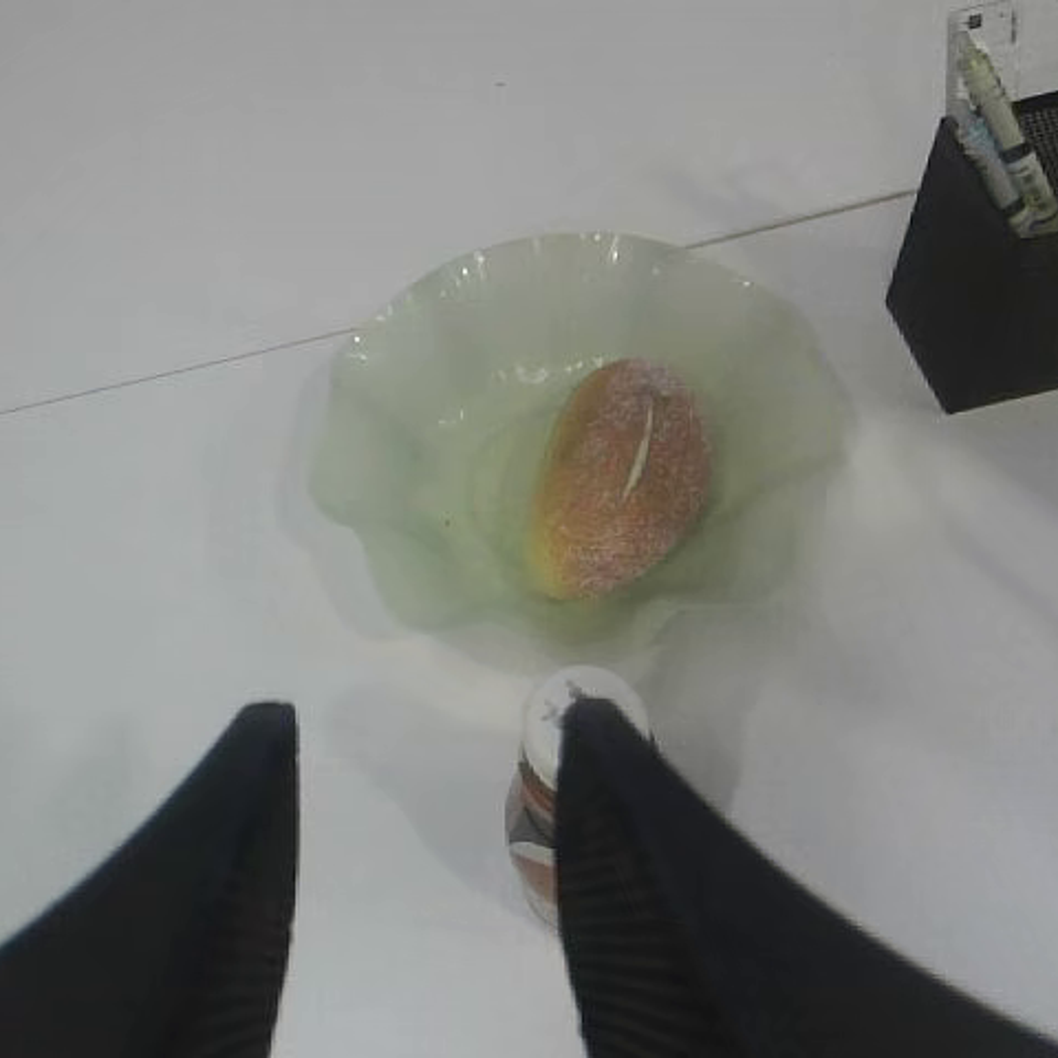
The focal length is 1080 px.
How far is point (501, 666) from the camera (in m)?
0.459
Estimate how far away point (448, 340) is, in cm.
51.5
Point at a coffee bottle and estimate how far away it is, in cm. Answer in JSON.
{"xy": [536, 873], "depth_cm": 33.1}
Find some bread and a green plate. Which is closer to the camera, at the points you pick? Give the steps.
Bread: pixel (622, 472), depth ≈ 42.8 cm
Green plate: pixel (404, 472), depth ≈ 49.8 cm
Comparison: 42.8 < 49.8
Closer: bread
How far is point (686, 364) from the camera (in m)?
0.503
